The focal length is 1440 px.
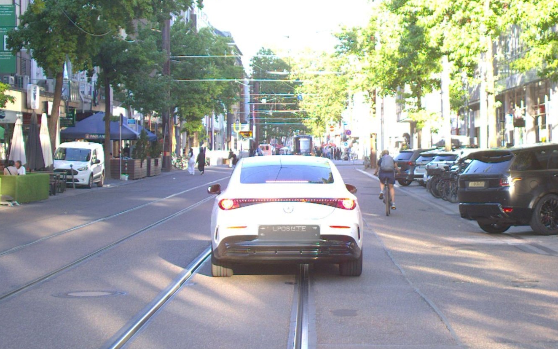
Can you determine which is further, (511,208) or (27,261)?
(511,208)

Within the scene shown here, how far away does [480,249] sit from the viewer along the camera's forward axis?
23118 mm

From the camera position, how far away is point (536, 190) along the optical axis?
87.8 ft

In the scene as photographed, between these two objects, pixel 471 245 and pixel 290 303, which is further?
pixel 471 245

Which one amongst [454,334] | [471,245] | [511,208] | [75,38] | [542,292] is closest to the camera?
[454,334]

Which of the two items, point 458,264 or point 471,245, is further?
point 471,245

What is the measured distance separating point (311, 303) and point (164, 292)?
1721mm

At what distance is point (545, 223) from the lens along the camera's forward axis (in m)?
26.8

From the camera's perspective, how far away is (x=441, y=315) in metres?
13.4

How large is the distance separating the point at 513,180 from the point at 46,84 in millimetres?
38779

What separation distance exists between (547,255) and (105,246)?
701cm

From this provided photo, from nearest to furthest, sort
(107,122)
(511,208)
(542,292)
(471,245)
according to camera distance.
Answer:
(542,292) < (471,245) < (511,208) < (107,122)

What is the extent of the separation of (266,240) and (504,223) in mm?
11738

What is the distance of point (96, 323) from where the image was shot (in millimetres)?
13001

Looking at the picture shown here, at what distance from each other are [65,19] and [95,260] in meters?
34.0

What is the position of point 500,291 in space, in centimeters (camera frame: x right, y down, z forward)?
(242, 128, 1580)

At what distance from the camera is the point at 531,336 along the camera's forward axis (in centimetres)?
1198

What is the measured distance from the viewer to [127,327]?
12666mm

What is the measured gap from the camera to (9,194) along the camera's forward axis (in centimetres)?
3982

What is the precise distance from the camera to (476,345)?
11474mm

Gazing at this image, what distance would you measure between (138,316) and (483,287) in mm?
4676

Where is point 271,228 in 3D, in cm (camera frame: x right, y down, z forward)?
(-9, 61, 1629)

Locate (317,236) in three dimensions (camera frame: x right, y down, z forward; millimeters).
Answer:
(435, 706, 16455)
